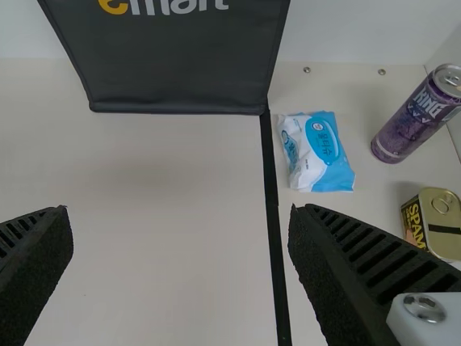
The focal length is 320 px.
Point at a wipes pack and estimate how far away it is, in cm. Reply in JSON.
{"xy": [317, 152], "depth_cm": 44.3}
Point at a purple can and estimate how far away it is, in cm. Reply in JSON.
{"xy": [416, 117], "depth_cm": 41.2}
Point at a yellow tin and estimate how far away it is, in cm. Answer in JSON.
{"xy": [433, 220], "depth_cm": 41.6}
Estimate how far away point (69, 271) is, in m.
0.42
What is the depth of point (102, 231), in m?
0.45
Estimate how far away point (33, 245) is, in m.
0.09
